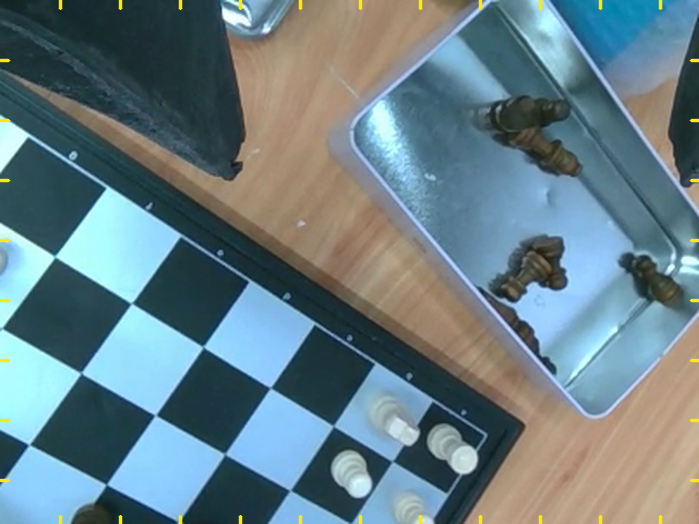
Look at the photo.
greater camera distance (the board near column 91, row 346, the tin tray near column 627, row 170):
the tin tray
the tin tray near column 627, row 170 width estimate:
0.118 meters
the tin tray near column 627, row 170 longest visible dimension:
0.196 meters
